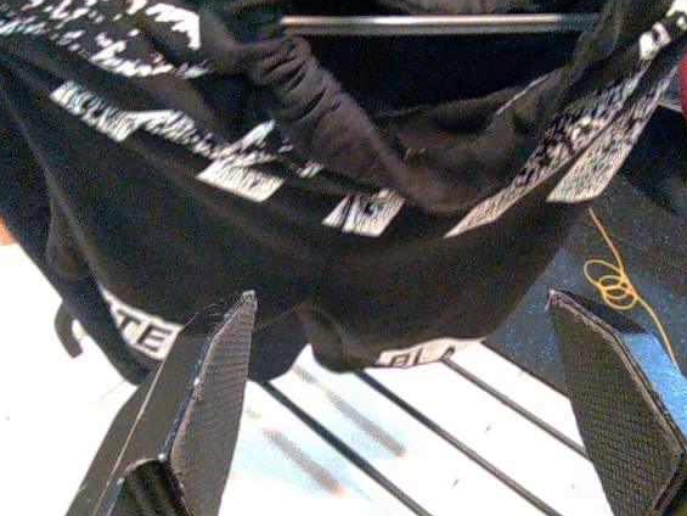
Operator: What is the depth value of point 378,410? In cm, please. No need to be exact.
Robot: Estimated at 82 cm.
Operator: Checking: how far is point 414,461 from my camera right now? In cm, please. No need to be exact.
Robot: 78 cm.
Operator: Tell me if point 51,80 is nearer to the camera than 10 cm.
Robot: no
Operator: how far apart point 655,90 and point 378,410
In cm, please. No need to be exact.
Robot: About 68 cm.
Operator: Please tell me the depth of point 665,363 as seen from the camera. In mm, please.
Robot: 79 mm from the camera.
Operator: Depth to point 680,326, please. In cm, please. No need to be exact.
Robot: 89 cm from the camera.
